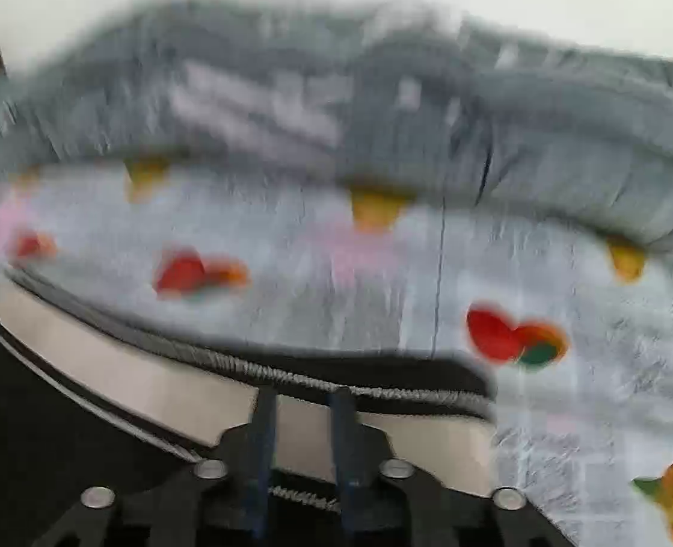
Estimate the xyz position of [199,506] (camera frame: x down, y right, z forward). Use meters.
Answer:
(0.046, -0.026, 0.059)

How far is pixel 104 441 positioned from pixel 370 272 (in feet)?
0.705

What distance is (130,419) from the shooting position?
0.425 ft

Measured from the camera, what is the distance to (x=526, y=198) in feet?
0.901

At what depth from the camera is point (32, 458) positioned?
112 millimetres

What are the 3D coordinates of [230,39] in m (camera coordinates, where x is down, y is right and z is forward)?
(-0.234, -0.097, 0.303)

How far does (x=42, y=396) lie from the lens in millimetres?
135

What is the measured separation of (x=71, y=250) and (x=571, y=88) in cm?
48.3

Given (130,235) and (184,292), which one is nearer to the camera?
(184,292)

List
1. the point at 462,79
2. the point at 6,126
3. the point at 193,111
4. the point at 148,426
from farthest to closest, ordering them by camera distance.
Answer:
the point at 6,126, the point at 193,111, the point at 462,79, the point at 148,426

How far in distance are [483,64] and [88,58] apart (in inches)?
18.53

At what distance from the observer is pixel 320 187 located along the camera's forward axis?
328 mm

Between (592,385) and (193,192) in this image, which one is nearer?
(592,385)

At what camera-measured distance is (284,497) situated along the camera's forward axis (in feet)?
0.348

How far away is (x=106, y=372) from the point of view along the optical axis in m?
0.145

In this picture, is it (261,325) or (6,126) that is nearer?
(261,325)

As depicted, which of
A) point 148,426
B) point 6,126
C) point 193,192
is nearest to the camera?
point 148,426

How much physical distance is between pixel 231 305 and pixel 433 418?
178mm

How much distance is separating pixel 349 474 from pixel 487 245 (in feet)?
0.871

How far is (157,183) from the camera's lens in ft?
1.167

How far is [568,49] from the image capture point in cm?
27.0

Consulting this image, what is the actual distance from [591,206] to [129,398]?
34.8 centimetres

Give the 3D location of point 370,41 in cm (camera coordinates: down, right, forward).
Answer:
(-20.4, 3.4, 27.9)
